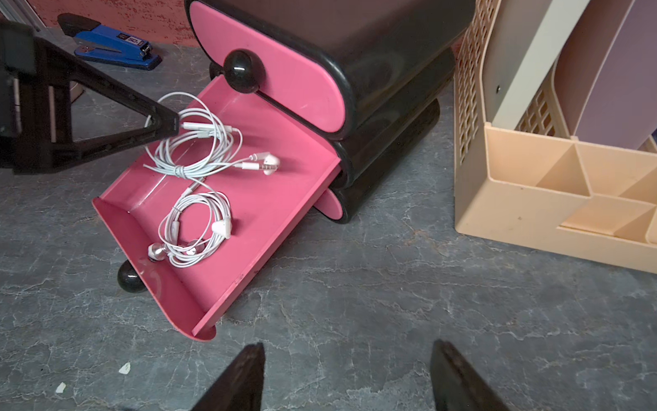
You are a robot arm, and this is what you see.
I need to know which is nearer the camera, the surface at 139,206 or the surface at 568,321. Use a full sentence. Of the surface at 139,206 and the surface at 568,321, the one in front from the camera's view is the surface at 568,321.
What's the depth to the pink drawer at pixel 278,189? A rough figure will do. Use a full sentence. Measured from the camera, the pink drawer at pixel 278,189 is 274 mm away.
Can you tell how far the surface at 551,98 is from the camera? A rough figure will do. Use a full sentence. Along the camera's viewing axis, the surface at 551,98 is 296 mm out.
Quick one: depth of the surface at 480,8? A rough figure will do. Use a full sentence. Measured from the camera, the surface at 480,8 is 366 mm away.
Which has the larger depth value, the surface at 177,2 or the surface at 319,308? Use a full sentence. Out of the surface at 177,2 and the surface at 319,308, the one further from the camera is the surface at 177,2.
